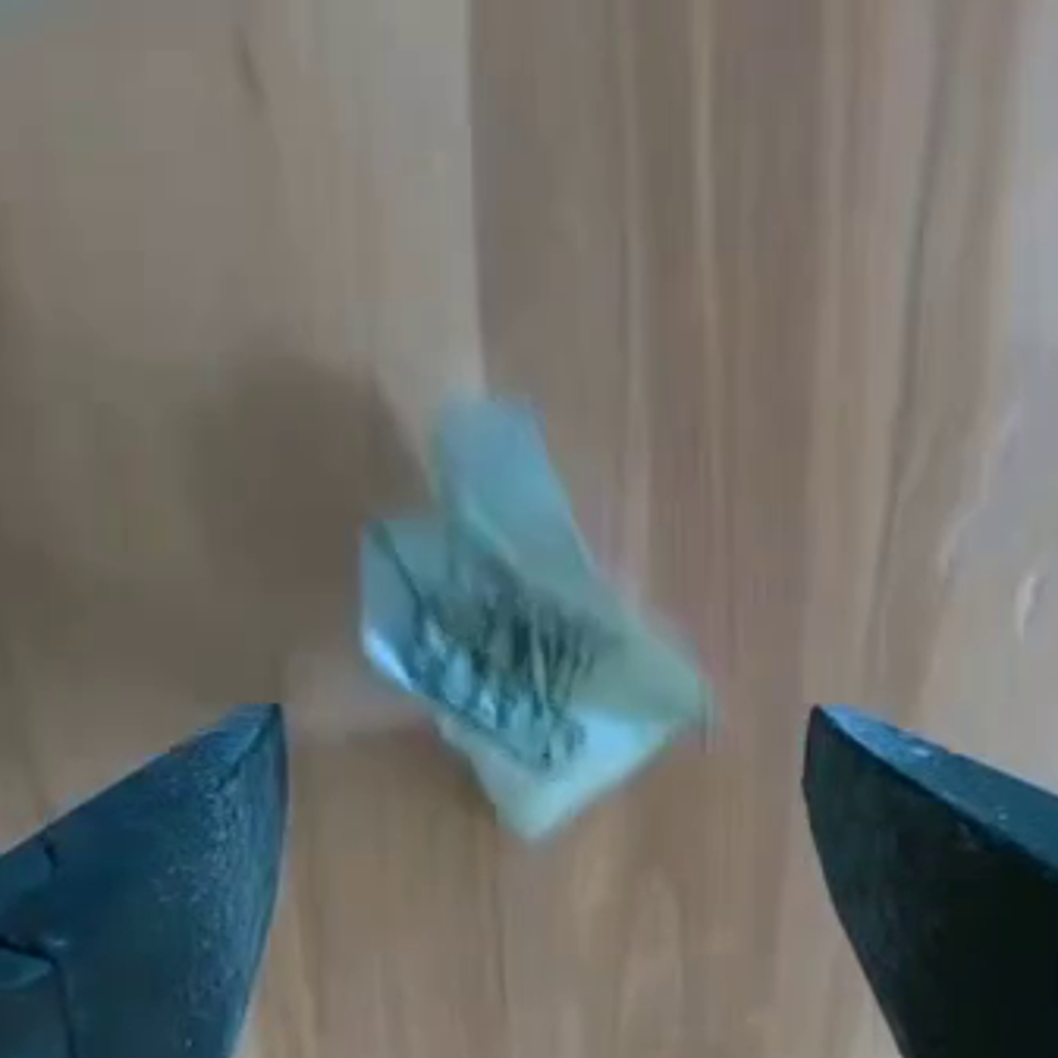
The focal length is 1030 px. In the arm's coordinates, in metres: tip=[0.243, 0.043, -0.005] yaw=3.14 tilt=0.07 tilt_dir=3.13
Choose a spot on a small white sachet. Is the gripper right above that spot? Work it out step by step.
Small white sachet: pixel (554, 679)
Spot straight below the gripper: (559, 744)
Gap right in the picture ≈ -0.001 m
Gap up in the picture ≈ 0.009 m
Picture right, in the arm's axes = (cos(yaw), sin(yaw)) = (cos(3.14), sin(3.14)) = (-1.000, 0.002)
Picture up, in the arm's axes = (-sin(yaw), cos(yaw)) = (-0.002, -1.000)
Move = gap right · picture right + gap up · picture up = -0.001 · (-1.000, 0.002) + 0.009 · (-0.002, -1.000) = (0.001, -0.009) m
New position = tip + move = (0.243, 0.043) + (0.001, -0.009) = (0.244, 0.034) m
Length of the move = √(0.001² + (-0.009)²) = 0.009 m
Lined up (within 0.02 m)? 0.009 < 0.02, so yes
